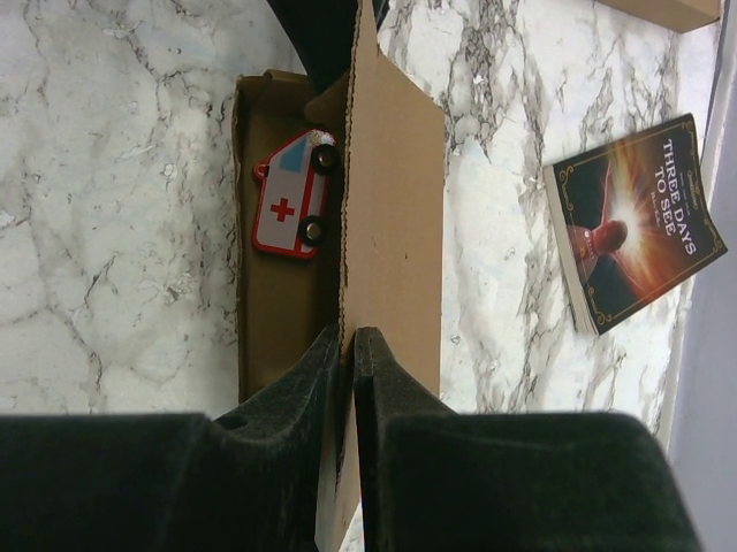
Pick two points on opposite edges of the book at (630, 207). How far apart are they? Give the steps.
Physical span ≈ 14.4 cm
Opposite edges: (614, 141), (654, 299)
Apparent span = √((654 − 614)² + (299 − 141)²) = 163 px
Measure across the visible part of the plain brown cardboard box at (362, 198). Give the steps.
Physical span ≈ 11.0 cm
Opposite edges: (236, 201), (441, 197)
Apparent span = √((441 − 236)² + (201 − 197)²) = 205 px
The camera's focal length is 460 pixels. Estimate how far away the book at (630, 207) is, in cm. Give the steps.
Depth = focal length × physical span / apparent span = 460 × 14.4 / 163 = 40.6 cm
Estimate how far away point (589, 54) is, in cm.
37.3
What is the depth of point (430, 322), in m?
0.23
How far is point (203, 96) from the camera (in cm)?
23.4
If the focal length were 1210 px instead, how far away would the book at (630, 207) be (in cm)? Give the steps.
Depth = focal length × physical span / apparent span = 1210 × 14.4 / 163 = 106.9 cm
